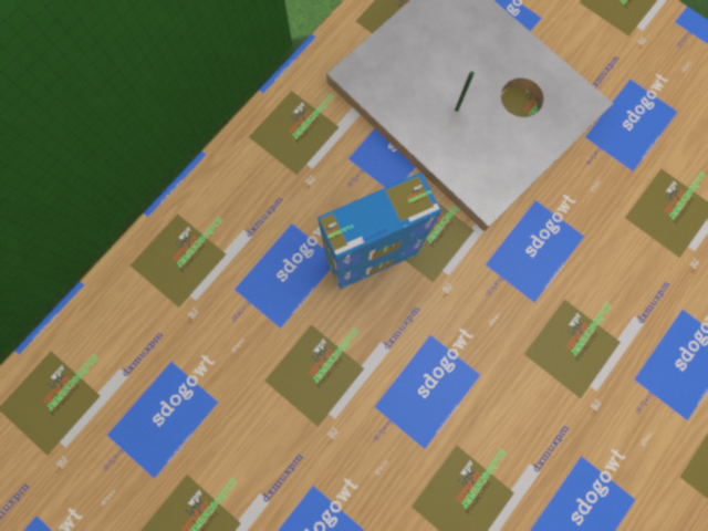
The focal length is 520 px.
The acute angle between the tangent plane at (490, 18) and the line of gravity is 90 deg.
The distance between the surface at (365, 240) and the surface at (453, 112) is 20.9 centimeters.
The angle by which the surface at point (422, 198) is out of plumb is 90 deg.
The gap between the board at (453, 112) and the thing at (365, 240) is 5.0 centimeters.
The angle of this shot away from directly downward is 11 deg.
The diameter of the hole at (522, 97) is 4.0 centimeters.
